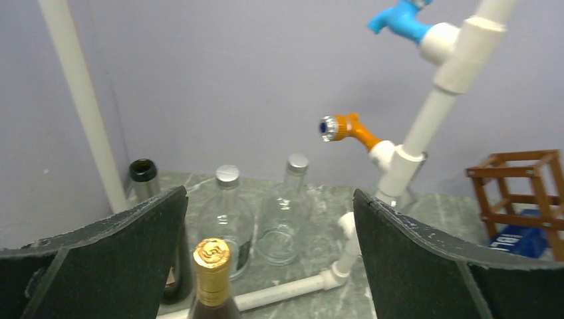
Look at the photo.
[INFO] width (the silver cap at (228,172)): 3.2 cm
[INFO] sensor-to-wine bottle at (214,305) distance: 24.3 cm
[INFO] the silver cap at (228,172) depth: 40.3 cm
